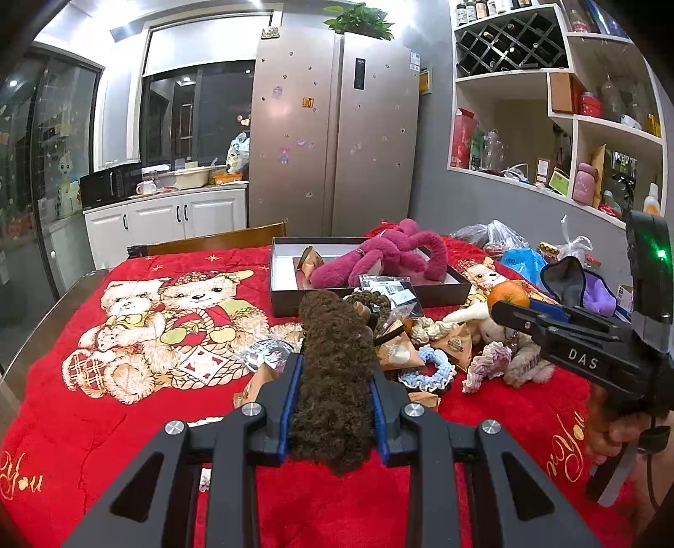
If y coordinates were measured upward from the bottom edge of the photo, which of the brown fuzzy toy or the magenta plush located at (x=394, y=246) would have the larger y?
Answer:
The magenta plush.
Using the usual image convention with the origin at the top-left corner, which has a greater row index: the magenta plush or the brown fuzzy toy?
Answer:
The brown fuzzy toy.
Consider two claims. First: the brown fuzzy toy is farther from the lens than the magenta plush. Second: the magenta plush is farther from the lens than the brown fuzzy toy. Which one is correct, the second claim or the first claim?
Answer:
The second claim.
